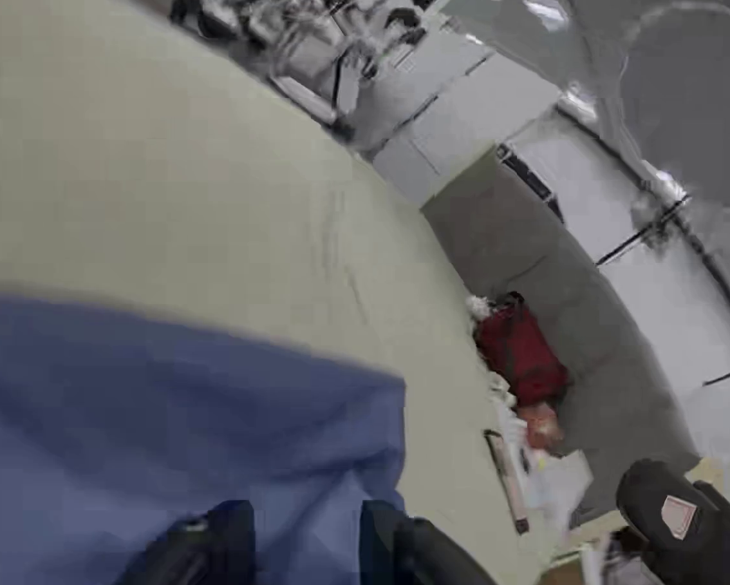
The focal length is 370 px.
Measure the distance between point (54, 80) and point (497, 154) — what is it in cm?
129.9

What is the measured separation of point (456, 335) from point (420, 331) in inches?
7.54

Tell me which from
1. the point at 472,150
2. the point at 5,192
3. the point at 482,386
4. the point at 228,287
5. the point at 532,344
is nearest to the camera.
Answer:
the point at 5,192

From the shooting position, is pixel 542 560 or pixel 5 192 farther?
pixel 542 560

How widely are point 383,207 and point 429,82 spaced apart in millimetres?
3267

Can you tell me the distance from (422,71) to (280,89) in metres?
2.040

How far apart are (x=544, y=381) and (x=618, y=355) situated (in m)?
0.218

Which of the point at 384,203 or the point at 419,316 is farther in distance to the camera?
the point at 384,203

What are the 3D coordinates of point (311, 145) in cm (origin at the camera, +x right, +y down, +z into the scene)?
(-9.0, -27.0, 63.3)

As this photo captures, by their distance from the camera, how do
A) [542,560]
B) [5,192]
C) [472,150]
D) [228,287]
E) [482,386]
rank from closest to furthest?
[5,192], [228,287], [542,560], [482,386], [472,150]

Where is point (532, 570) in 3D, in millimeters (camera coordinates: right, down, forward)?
(256, 375, 384)

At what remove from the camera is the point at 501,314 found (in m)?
0.831

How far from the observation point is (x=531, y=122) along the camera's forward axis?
8.049 feet

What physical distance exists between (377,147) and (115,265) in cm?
356.2

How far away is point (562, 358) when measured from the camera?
82.4cm

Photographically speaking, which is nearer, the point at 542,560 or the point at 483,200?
the point at 542,560

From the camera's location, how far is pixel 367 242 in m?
0.533

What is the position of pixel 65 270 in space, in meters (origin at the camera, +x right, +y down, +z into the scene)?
(-0.136, -0.016, 0.131)

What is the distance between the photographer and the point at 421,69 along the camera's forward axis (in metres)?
3.487

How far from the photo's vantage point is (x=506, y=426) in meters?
0.610

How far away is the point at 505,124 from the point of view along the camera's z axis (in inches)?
102.41

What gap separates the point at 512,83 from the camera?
106.88 inches

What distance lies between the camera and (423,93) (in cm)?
333.6
